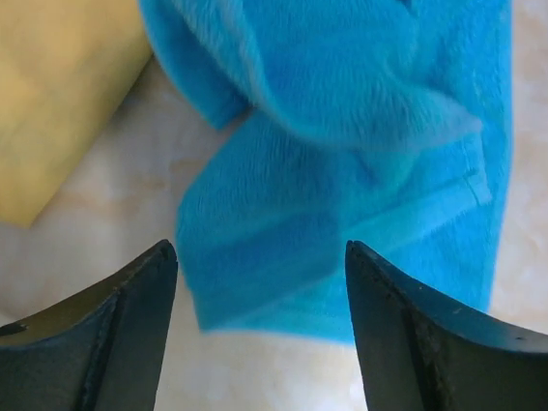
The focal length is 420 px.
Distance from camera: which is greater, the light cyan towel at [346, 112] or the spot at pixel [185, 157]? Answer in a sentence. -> Of the light cyan towel at [346, 112] and the spot at pixel [185, 157], the one farther from the camera is the spot at pixel [185, 157].
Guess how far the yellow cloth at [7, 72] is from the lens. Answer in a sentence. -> The estimated depth of the yellow cloth at [7, 72] from the camera is 0.135 meters.
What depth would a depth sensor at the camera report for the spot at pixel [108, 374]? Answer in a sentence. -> The depth of the spot at pixel [108, 374] is 0.082 meters.
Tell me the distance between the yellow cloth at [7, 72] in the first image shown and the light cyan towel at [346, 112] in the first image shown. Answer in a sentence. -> Taking depth into account, the yellow cloth at [7, 72] in the first image shown and the light cyan towel at [346, 112] in the first image shown are 0.112 meters apart.
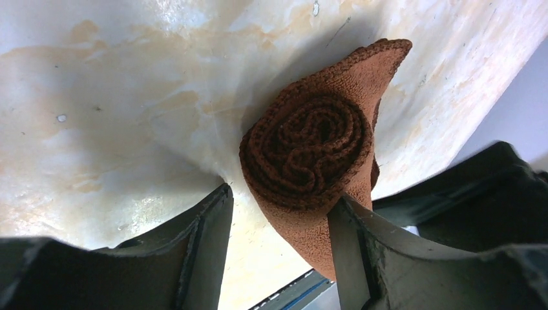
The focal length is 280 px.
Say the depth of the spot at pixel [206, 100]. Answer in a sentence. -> The camera is separated from the spot at pixel [206, 100] by 0.112 meters.
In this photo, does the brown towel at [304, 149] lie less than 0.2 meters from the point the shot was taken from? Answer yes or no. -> yes
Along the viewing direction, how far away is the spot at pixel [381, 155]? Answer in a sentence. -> The depth of the spot at pixel [381, 155] is 0.289 meters.
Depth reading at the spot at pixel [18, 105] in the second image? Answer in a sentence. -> The spot at pixel [18, 105] in the second image sits 0.074 meters from the camera.
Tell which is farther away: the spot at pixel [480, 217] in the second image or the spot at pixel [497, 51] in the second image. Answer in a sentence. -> Of the spot at pixel [480, 217] in the second image and the spot at pixel [497, 51] in the second image, the one sitting further away is the spot at pixel [497, 51] in the second image.
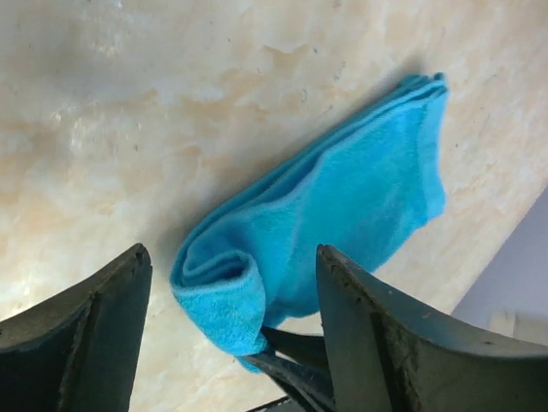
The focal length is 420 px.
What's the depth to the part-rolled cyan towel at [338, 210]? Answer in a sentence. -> Relative to the camera, the part-rolled cyan towel at [338, 210] sits at a depth of 0.275 meters.
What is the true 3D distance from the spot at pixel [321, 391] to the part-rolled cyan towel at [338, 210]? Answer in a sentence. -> The distance from the spot at pixel [321, 391] to the part-rolled cyan towel at [338, 210] is 0.108 meters.
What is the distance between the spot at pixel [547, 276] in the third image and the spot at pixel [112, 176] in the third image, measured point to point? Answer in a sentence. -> The vector from the spot at pixel [547, 276] in the third image to the spot at pixel [112, 176] in the third image has a length of 0.786 meters.
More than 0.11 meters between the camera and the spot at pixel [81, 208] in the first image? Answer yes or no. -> yes
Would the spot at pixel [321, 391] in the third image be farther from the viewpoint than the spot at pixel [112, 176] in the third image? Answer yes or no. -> yes
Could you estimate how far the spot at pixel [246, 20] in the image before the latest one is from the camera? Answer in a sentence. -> The spot at pixel [246, 20] in the image before the latest one appears at a camera distance of 0.103 meters.
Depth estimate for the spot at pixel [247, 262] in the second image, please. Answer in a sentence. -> From where the picture was taken, the spot at pixel [247, 262] in the second image is about 0.226 meters away.
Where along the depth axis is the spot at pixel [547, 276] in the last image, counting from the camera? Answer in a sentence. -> From where the picture was taken, the spot at pixel [547, 276] in the last image is about 0.744 meters away.
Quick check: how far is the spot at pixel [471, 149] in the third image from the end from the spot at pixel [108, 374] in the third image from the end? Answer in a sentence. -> The actual distance between the spot at pixel [471, 149] in the third image from the end and the spot at pixel [108, 374] in the third image from the end is close to 0.136 meters.
